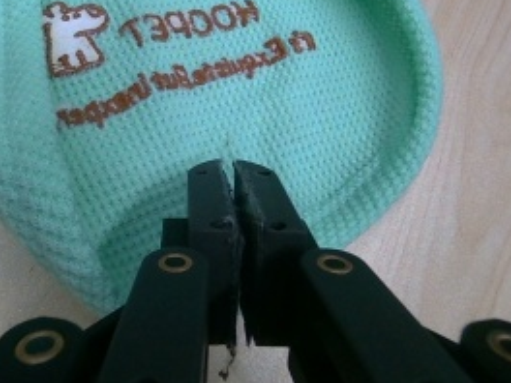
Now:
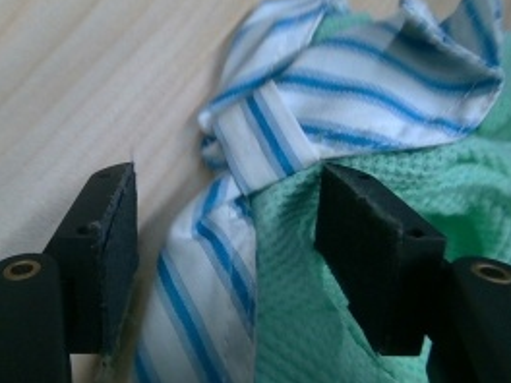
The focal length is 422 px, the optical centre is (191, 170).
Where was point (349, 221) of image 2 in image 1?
on the gripper
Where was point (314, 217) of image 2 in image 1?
out of view
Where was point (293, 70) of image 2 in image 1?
out of view
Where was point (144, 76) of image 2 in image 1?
out of view
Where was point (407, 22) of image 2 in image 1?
out of view
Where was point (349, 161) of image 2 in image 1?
out of view
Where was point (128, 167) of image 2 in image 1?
on the gripper
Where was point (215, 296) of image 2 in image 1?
out of view
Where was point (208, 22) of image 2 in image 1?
out of view
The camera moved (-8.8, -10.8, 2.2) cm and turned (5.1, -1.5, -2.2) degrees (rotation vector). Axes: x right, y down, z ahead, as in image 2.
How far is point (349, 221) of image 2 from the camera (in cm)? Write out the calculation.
Same point in image 1: it moves with the camera, so can't triangulate
Depth ≈ 8.3 cm
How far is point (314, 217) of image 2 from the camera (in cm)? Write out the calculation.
Same point in image 1: out of view, so can't triangulate
Depth ≈ 9.7 cm
